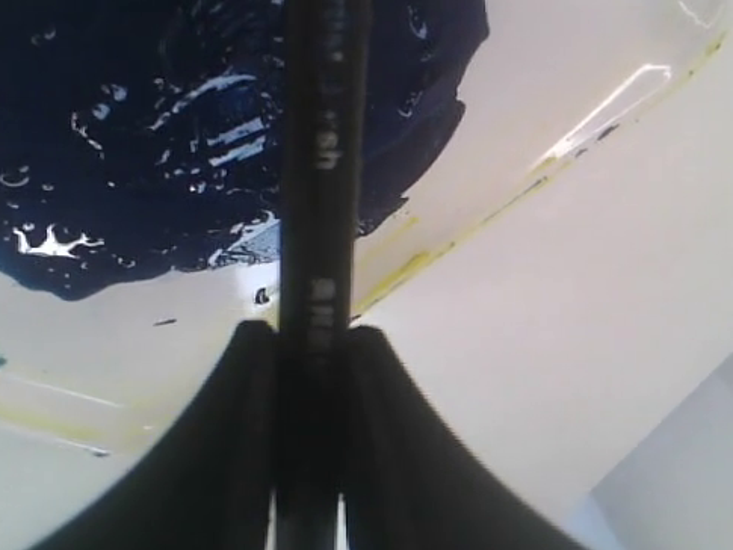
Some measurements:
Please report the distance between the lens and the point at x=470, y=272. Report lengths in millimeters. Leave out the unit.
289
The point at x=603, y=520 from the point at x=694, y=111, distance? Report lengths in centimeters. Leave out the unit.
44.8
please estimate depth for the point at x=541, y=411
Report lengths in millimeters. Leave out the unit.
415
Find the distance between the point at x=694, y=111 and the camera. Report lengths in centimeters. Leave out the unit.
26.8
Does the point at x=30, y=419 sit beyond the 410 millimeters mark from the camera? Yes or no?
no
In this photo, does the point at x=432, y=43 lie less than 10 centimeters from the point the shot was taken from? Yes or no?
no
